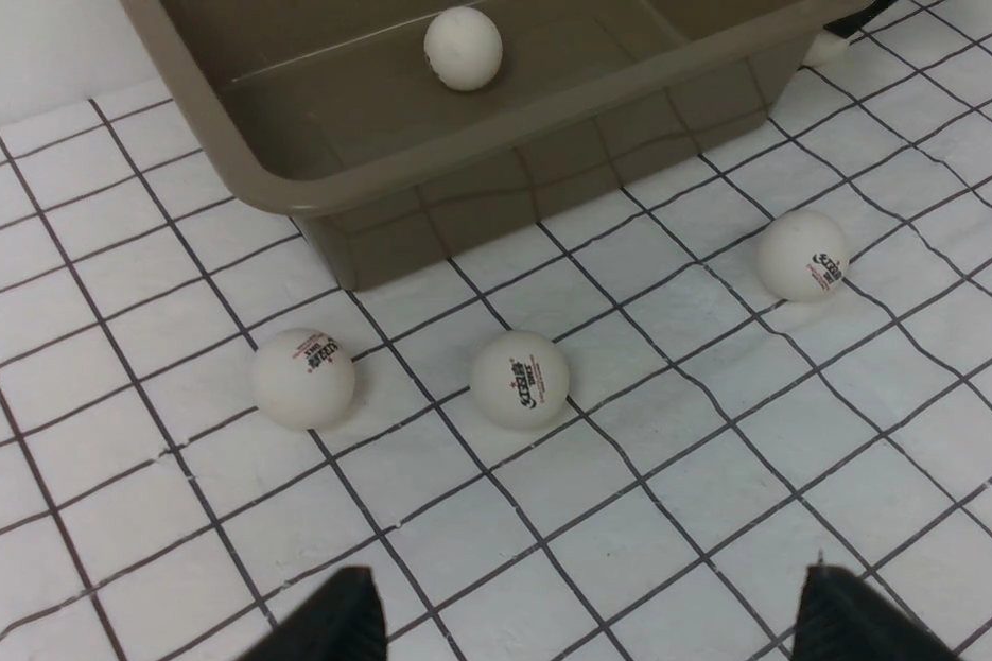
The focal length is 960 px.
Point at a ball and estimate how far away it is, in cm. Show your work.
Position in the image: (303, 378)
Endpoints: (251, 379), (355, 379)
Apparent size = 355 − 251 = 104 px
Actual size ≈ 3.9 cm
Depth = focal length × actual size / apparent size = 960 × 3.9 / 104 = 36.0 cm
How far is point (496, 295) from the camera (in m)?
0.44
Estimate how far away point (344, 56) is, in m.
0.53
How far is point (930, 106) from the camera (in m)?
0.53
